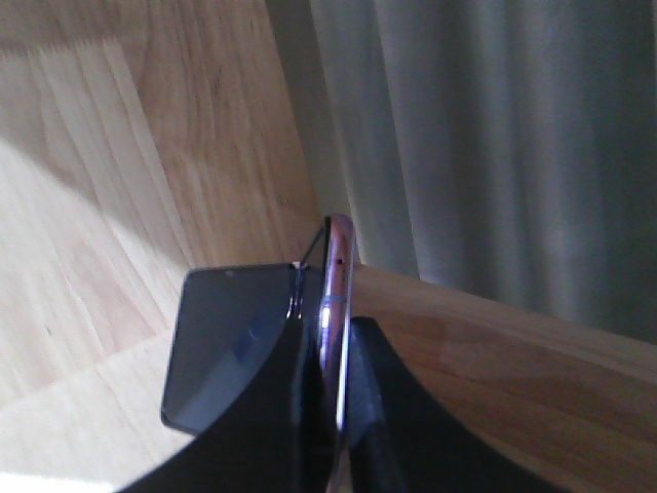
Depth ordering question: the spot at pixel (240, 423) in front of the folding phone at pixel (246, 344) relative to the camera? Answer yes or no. yes
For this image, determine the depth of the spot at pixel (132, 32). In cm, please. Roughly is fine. It's 30 cm away.
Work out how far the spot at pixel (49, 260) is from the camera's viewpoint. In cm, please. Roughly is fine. About 29 cm from the camera.
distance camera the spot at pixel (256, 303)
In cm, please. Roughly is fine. Depth: 21 cm.
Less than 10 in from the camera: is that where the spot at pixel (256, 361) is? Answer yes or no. yes
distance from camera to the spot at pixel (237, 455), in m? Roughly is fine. The camera is 0.06 m from the spot at pixel (237, 455).
